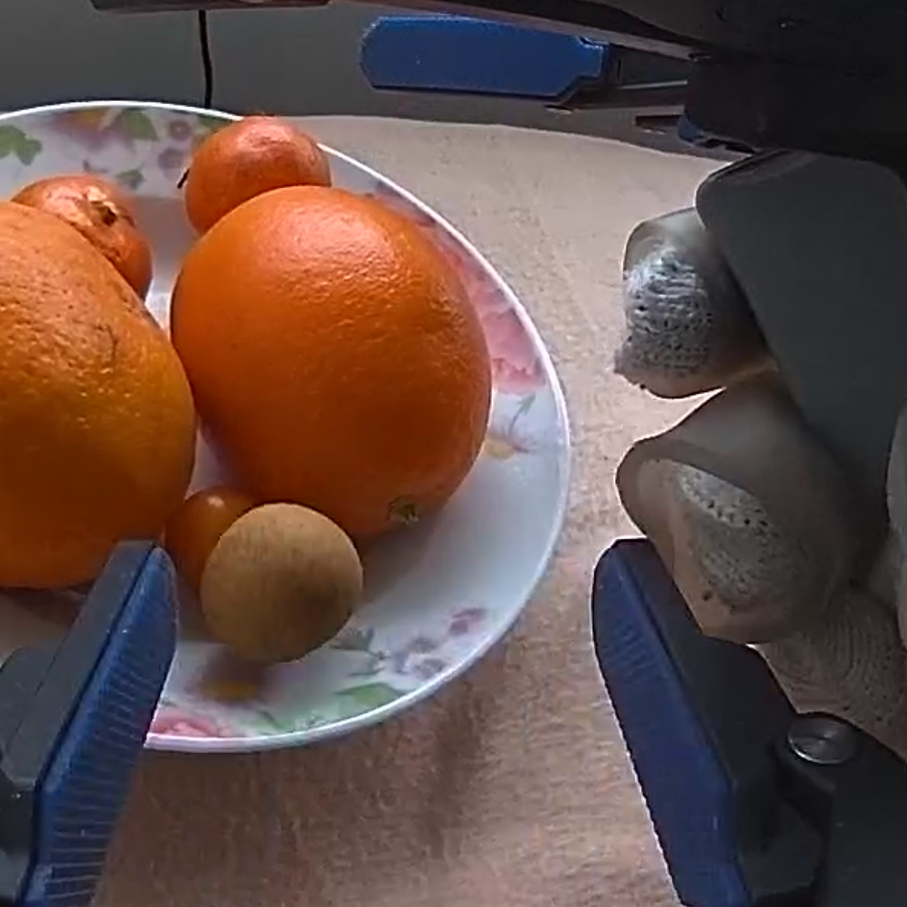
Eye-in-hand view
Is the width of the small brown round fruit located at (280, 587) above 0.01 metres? Yes
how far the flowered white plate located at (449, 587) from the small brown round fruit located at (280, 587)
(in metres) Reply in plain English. The distance is about 0.045 metres.
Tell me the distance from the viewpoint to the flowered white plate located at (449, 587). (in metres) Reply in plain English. That's 0.185 metres.
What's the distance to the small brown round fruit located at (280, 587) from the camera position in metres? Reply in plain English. The depth is 0.153 metres.
